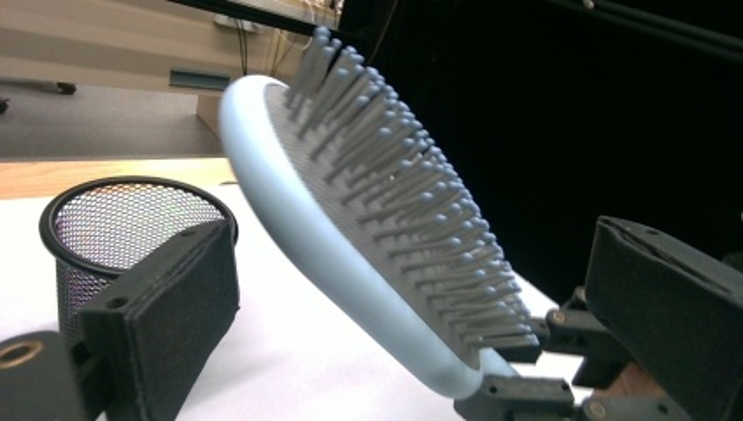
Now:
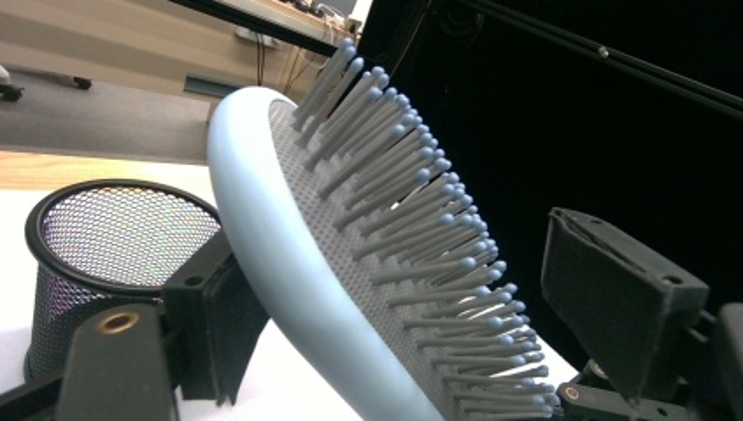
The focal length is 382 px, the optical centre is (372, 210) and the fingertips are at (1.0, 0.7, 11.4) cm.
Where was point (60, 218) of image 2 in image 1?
[69, 218]
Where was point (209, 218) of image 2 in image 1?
[208, 205]
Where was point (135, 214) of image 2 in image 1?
[139, 209]
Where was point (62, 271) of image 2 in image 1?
[79, 264]
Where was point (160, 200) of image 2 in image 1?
[160, 193]
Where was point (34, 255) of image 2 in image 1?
[51, 252]
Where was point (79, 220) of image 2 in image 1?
[87, 218]
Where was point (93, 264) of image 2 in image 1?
[108, 256]
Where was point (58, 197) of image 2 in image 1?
[65, 198]
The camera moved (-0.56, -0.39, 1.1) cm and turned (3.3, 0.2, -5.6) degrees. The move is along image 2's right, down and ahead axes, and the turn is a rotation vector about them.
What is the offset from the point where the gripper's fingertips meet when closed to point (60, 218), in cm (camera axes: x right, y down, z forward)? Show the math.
In image 1: (69, 218)
Lens distortion: small
Without the rotation = (69, 218) rotated by (-3.3, -0.2, 5.6) degrees = (66, 210)
Parallax in y = 210 − 218 = -8 px, too small to triangulate
Estimated depth ≈ 17.8 cm
Right of the camera ≈ -14.7 cm
Down from the camera ≈ 0.4 cm
From the fingertips = (right, down, depth) − fingertips = (-14.7, 0.4, 17.8) − (1.0, 0.7, 11.4) = (-15.7, -0.3, 6.4) cm
Between the fingers? no
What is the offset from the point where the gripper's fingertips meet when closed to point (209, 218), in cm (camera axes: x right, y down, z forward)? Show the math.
In image 1: (208, 205)
Lens distortion: small
Without the rotation = (208, 205) rotated by (-3.3, -0.2, 5.6) degrees = (207, 211)
Parallax in y = 211 − 218 = -7 px, too small to triangulate
Estimated depth ≈ 22.5 cm
Right of the camera = (x − centre x) × depth ÷ focal length = (209 − 372) × 22.5 ÷ 382 = -9.6 cm
Down from the camera = (y − centre y) × depth ÷ focal length = (218 − 210) × 22.5 ÷ 382 = 0.5 cm
From the fingertips = (right, down, depth) − fingertips = (-9.6, 0.5, 22.5) − (1.0, 0.7, 11.4) = (-10.6, -0.2, 11.1) cm
Between the fingers? no
